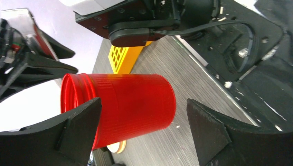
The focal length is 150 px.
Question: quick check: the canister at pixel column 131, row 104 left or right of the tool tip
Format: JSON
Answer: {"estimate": "left"}

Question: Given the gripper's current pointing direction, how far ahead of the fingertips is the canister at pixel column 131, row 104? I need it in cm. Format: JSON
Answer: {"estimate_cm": 2}

